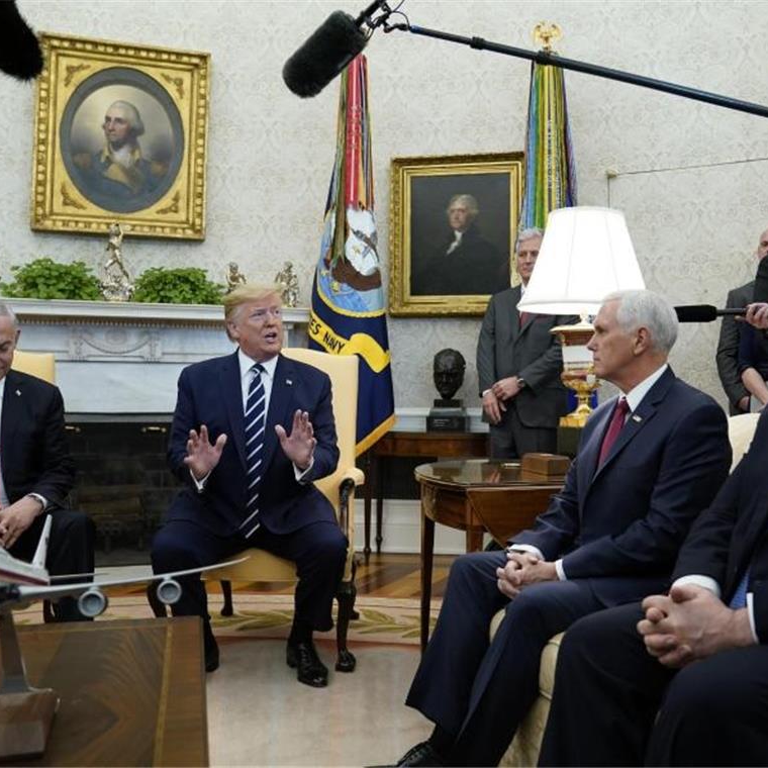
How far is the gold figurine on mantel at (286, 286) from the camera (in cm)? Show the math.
Opposite edges: (282, 264), (298, 305)
True span ≈ 30.4 cm
Apparent span = sqrt((298 - 282)^2 + (305 - 264)^2) = 44 px
Focal length ≈ 900 px
Distance = focal length * true span / apparent span = 900 * 30.4 / 44 = 621.8 cm
